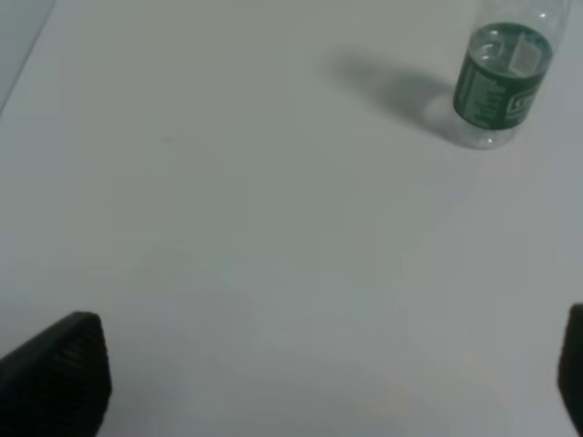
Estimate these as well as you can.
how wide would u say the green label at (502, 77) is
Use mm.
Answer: 55
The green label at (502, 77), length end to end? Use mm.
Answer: 80
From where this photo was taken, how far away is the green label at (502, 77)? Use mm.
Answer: 387
